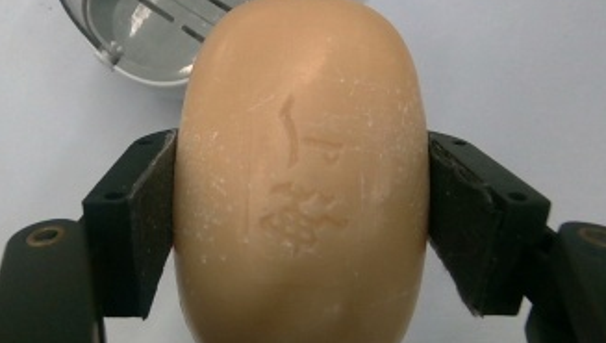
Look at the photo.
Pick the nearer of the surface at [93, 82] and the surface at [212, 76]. The surface at [212, 76]
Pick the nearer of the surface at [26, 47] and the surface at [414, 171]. The surface at [414, 171]
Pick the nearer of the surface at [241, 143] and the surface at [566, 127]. The surface at [241, 143]
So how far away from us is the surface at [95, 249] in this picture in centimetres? Roughly 6.9 cm
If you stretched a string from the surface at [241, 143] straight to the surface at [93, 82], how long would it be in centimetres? Roughly 15.7 cm
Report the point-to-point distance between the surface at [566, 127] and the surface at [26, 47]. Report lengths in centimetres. Roughly 27.1 cm
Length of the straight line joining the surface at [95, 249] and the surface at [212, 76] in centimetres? Roughly 4.1 cm
